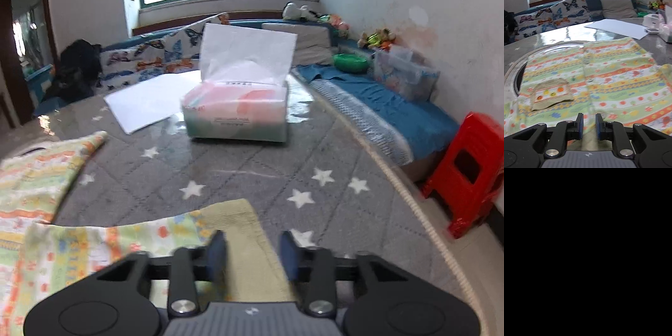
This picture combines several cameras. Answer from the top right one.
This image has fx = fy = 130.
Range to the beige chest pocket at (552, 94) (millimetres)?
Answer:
About 242 mm from the camera.
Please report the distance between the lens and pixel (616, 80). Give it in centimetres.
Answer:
25.2 cm or so.
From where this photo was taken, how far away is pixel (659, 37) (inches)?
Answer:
16.6 in or so.
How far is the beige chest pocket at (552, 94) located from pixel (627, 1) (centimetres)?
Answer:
The distance is about 236.2 cm.
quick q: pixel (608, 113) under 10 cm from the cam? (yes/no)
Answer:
no
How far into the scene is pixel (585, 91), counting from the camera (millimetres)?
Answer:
Close to 236 mm.
